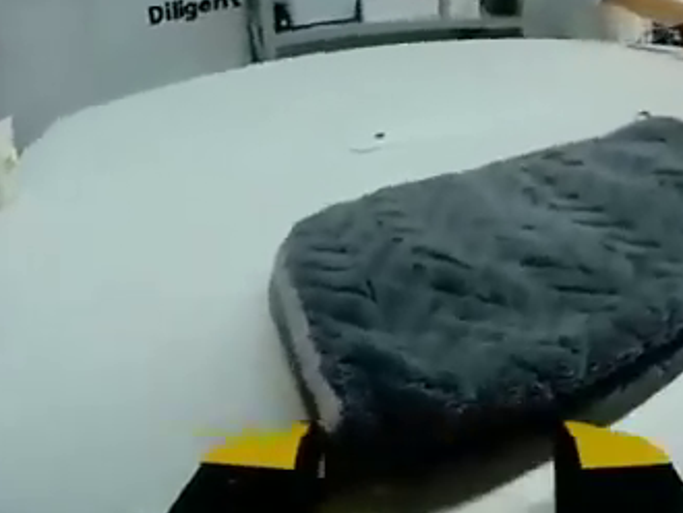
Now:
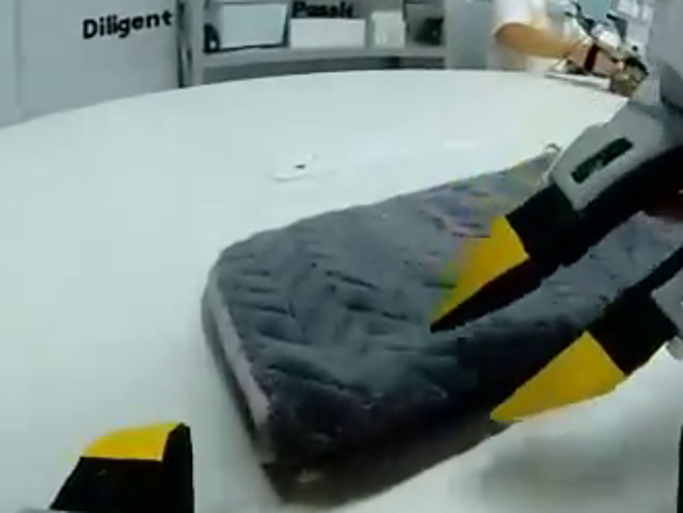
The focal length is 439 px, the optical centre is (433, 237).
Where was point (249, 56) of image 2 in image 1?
[322, 33]
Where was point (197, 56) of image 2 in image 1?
[269, 35]
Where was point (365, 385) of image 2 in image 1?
[455, 382]
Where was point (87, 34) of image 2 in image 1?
[154, 19]
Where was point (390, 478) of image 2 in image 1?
[477, 488]
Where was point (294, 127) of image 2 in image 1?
[372, 97]
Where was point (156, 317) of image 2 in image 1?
[221, 299]
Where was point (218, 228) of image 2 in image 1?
[291, 203]
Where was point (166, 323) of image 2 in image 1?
[232, 306]
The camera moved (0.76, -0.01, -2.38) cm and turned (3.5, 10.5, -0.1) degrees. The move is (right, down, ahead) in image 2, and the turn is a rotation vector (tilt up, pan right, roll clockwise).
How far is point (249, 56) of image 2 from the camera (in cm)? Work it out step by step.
Match in image 1: (322, 33)
Lens distortion: too large to triangulate
Estimated depth ≈ 186.3 cm
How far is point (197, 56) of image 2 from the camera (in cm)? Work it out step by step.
Match in image 1: (269, 35)
Lens distortion: too large to triangulate
Estimated depth ≈ 163.8 cm
